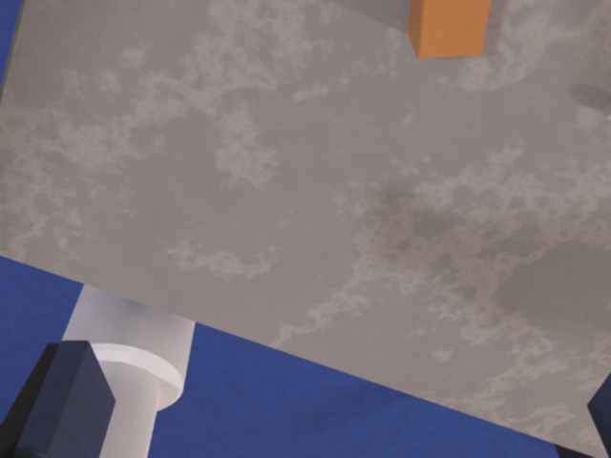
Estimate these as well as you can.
Q: How far is the cube at pixel (x=448, y=27) from where the picture was taken, in cm?
A: 19.4 centimeters
Q: How far is point (x=110, y=450) from where the picture was taken, in cm?
A: 30.5 centimeters
Q: How far is point (x=559, y=339) from where the picture was taken, in cm?
A: 36.8 centimeters
